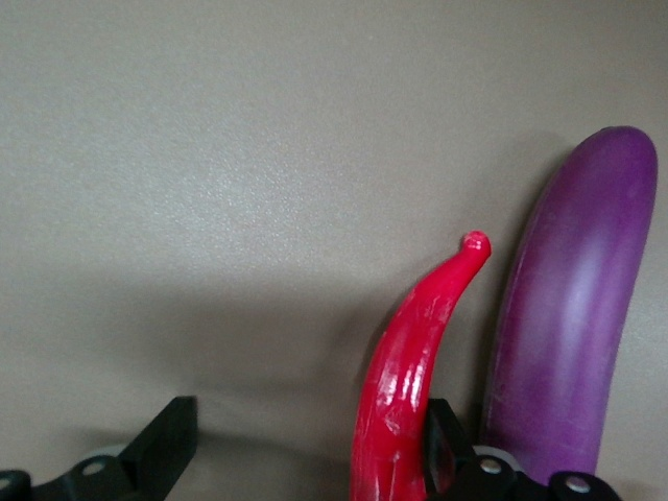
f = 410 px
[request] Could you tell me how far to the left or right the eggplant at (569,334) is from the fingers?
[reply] 0.09 m right
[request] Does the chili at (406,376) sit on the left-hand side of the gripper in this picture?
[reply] no
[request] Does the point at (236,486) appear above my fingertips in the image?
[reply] no
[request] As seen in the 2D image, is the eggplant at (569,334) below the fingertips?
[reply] no
